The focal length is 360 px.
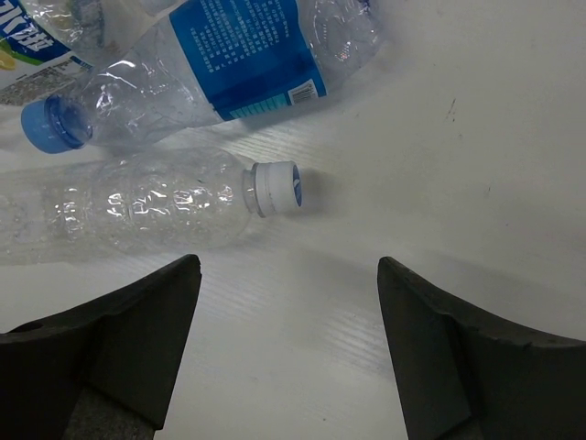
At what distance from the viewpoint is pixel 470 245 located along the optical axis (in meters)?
0.23

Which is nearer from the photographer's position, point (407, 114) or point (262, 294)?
point (407, 114)

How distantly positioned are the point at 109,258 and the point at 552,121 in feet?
1.02

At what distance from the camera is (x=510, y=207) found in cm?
21.9

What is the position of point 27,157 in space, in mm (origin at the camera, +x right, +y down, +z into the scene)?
(-210, -46, 271)

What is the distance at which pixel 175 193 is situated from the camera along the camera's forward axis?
0.20 meters

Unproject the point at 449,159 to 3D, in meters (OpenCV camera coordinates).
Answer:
(0.092, -0.036, 0.222)

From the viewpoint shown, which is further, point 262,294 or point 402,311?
point 262,294

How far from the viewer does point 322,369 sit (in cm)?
25.1

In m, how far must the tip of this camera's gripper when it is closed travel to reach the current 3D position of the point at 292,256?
0.10

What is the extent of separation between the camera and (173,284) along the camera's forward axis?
0.12 metres

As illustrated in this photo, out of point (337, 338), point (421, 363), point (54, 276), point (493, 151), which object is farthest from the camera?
point (54, 276)

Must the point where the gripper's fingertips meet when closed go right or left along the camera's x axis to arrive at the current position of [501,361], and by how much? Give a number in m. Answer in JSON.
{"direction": "right", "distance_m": 0.038}

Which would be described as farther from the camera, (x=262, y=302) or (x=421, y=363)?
(x=262, y=302)

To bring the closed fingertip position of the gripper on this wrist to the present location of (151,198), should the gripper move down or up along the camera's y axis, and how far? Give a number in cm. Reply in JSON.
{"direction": "up", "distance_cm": 3.0}

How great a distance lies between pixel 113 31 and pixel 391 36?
0.543 feet

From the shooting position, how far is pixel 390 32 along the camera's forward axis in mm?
220

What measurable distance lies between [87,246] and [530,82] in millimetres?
285

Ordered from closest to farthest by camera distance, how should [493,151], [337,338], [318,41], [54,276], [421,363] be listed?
[421,363]
[318,41]
[493,151]
[337,338]
[54,276]

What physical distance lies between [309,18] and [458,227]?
15.1 cm

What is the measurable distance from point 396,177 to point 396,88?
5.5 cm

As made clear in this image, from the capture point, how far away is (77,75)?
215mm

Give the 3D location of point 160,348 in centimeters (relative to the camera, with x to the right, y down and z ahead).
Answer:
(-4.3, 4.0, 10.9)

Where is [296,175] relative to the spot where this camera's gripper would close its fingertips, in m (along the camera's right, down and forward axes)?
(0.003, -0.043, 0.058)

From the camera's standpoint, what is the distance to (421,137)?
0.22 meters

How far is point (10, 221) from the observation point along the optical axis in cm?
21.2

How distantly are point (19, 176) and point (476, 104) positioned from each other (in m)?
0.33
